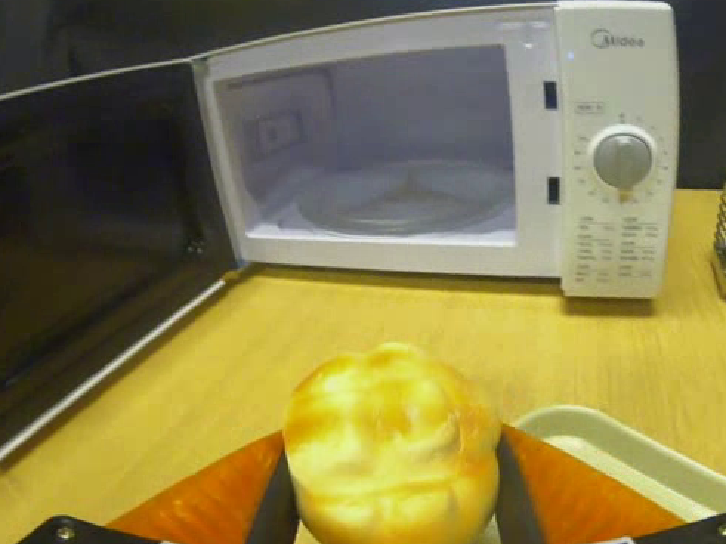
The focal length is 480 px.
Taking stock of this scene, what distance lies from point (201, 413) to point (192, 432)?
0.019 m

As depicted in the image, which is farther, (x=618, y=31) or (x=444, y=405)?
(x=618, y=31)

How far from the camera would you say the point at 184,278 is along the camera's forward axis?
16.57 inches

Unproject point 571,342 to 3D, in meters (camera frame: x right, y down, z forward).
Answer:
(0.141, 0.057, 0.305)

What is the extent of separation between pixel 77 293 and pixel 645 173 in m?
0.411

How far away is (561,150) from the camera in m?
0.289

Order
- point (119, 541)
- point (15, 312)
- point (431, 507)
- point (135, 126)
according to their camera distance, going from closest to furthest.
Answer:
1. point (119, 541)
2. point (431, 507)
3. point (15, 312)
4. point (135, 126)

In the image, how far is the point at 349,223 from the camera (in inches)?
17.11

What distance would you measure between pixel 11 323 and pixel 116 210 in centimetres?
13.4

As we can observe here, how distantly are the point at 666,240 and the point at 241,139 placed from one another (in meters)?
0.366

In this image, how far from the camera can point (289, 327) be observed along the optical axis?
1.238 feet

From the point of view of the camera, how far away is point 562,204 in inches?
12.04

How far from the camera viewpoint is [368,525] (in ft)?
0.338

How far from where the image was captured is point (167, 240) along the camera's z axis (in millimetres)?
401

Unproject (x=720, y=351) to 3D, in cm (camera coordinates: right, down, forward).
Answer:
(23.8, 6.6, 25.8)

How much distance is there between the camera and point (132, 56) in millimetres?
826

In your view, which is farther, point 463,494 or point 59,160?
point 59,160

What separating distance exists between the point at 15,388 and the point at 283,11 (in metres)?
0.703

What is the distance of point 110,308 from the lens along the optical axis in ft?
1.163

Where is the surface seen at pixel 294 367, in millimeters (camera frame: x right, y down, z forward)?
(-48, 76, 331)

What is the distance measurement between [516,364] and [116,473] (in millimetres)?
266

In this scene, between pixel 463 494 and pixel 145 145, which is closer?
pixel 463 494

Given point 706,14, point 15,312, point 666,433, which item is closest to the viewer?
point 666,433
